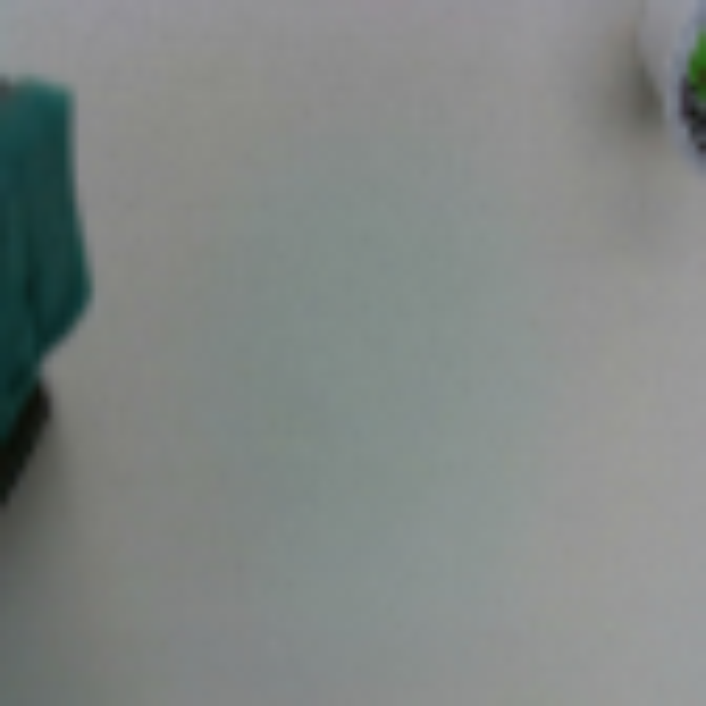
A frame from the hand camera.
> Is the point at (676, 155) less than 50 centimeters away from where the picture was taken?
yes
